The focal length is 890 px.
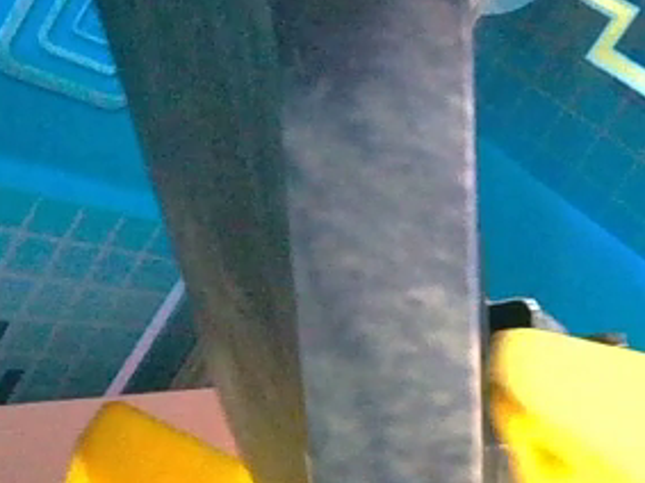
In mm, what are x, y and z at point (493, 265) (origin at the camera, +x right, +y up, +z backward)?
(139, -19, -709)

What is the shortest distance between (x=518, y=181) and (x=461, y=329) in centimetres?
66.2

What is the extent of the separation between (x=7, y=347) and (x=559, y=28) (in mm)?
494

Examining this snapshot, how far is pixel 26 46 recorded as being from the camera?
21.62 inches

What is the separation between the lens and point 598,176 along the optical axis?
2.183 feet

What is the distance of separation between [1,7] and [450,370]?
521mm

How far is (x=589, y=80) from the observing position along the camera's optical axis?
678 mm

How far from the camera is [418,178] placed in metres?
0.058

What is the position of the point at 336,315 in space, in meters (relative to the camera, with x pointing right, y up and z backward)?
(0.001, -0.005, -0.061)

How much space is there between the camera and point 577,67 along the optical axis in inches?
26.98

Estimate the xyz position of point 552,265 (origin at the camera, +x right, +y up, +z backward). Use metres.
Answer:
(0.180, -0.018, -0.679)

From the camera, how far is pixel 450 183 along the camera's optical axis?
0.191 feet

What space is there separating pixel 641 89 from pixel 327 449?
0.648 meters

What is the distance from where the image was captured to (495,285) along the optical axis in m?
0.706

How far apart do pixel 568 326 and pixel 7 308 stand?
1.365 feet

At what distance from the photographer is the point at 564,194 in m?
0.680

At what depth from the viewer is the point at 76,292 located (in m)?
0.701

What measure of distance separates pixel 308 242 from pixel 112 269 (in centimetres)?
67.2
